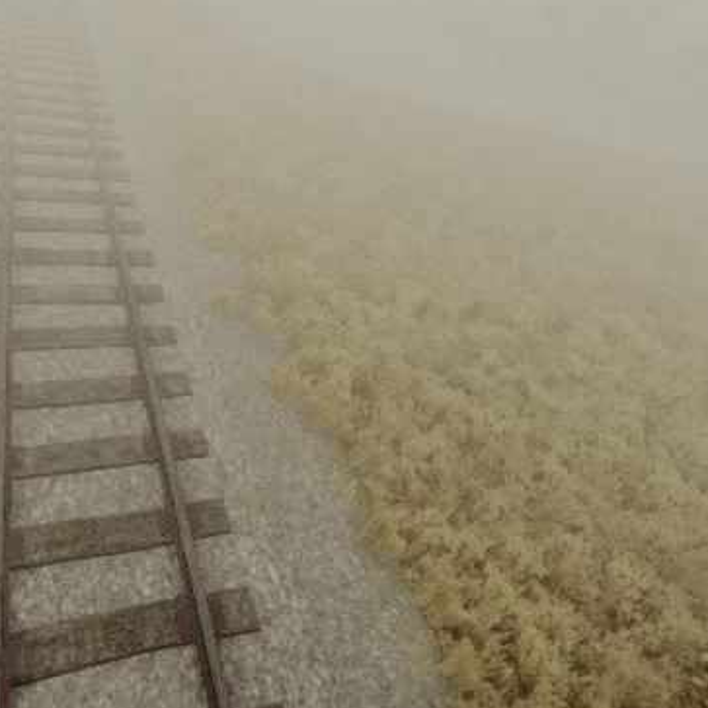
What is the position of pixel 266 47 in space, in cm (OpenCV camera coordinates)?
(-369, -1270, 2602)

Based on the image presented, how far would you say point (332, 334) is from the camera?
970 cm

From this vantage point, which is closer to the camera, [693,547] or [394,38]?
[693,547]

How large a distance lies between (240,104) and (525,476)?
13653mm

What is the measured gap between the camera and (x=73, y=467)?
20.1 feet

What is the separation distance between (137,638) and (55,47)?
16983 mm

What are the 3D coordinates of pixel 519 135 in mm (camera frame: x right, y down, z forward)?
(5959, -7899, 22954)

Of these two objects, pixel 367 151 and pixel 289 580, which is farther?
pixel 367 151

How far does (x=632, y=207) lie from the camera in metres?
19.2

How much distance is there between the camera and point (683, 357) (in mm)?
11994

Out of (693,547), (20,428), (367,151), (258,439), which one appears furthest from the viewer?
(367,151)

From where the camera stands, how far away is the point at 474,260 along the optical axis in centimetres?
1332

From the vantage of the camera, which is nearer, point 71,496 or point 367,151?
point 71,496

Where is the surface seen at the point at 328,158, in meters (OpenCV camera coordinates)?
(-0.70, -5.20, 16.74)

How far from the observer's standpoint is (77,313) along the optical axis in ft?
26.8

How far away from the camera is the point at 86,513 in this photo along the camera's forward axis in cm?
582

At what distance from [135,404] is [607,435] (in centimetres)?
668

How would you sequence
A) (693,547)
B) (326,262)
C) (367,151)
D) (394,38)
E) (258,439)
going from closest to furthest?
1. (258,439)
2. (693,547)
3. (326,262)
4. (367,151)
5. (394,38)

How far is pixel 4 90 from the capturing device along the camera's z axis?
13449 millimetres

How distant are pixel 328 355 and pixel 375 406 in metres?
1.00
